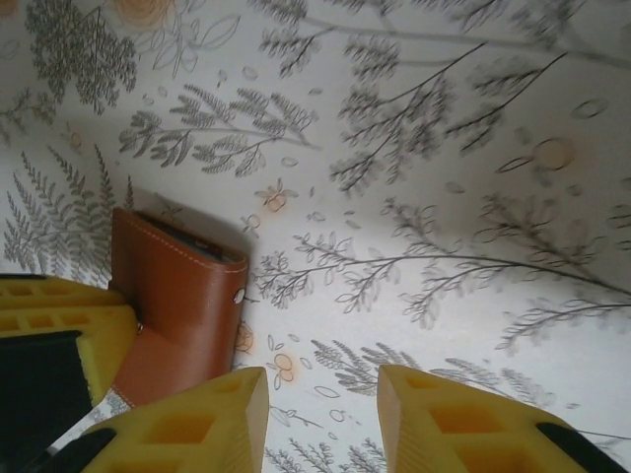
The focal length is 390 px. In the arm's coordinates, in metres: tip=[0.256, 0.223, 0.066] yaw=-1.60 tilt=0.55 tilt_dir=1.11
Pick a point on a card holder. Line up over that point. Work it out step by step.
Card holder: pixel (180, 280)
Going straight down, the gripper lands at: (394, 304)
Error right in the image ≈ -0.085 m
Error up in the image ≈ 0.003 m
Image right, in the arm's axes = (cos(yaw), sin(yaw)) = (cos(-1.60), sin(-1.60)) = (-0.029, -1.000)
Image up, in the arm's axes = (-sin(yaw), cos(yaw)) = (1.000, -0.029)
Move = error right × image right + error up × image up = -0.085 × (-0.029, -1.000) + 0.003 × (1.000, -0.029) = (0.005, 0.085) m
Target = tip + move = (0.256, 0.223) + (0.005, 0.085) = (0.261, 0.308) m
Distance to move = √(0.005² + 0.085²) = 0.085 m
Lined up before moving (within 0.02 m)? 0.085 ≥ 0.02, so no
